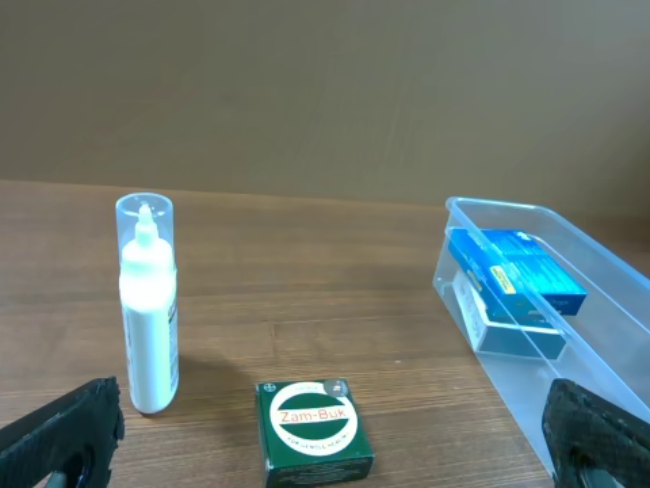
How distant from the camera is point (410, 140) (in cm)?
62.4

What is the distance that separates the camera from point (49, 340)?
330 millimetres

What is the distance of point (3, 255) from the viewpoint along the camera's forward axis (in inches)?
16.10

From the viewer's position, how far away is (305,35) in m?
0.524

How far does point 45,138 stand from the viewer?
522 mm

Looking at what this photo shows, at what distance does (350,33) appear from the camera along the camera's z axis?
533 mm

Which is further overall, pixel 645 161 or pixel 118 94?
pixel 645 161

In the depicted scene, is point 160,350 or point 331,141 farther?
point 331,141

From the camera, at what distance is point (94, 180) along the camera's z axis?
56.0 centimetres

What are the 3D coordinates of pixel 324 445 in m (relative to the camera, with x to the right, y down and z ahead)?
(0.000, 0.120, 0.261)

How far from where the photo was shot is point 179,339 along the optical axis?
0.354 metres

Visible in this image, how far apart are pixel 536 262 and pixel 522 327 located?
9.6 centimetres

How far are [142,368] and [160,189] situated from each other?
36.5 cm

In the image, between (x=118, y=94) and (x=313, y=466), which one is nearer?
(x=313, y=466)

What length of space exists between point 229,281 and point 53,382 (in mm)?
171

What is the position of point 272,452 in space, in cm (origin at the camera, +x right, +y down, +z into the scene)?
(-3.0, 12.0, 25.3)

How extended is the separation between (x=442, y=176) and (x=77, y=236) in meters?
0.492

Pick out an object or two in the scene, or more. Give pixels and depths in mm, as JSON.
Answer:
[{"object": "container", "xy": [605, 319], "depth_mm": 393}, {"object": "small green box", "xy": [314, 430], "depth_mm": 270}]
